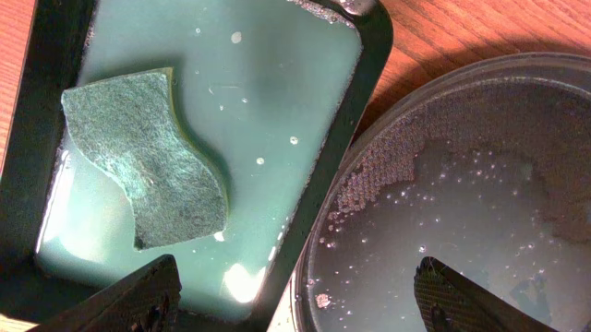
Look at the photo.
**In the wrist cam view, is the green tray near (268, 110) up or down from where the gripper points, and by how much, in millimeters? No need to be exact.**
13 millimeters up

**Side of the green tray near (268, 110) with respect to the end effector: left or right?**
left

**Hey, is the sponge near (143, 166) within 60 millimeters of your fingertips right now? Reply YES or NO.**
NO

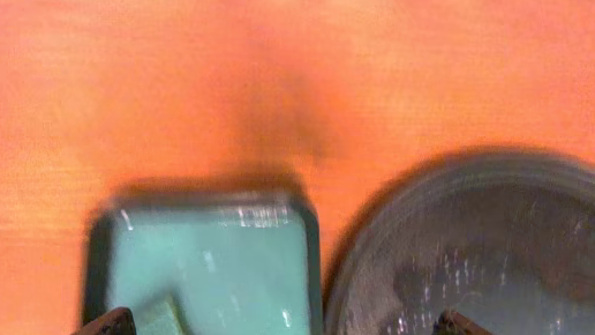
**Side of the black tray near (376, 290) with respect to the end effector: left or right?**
right

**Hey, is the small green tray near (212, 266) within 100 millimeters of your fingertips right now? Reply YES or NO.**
NO

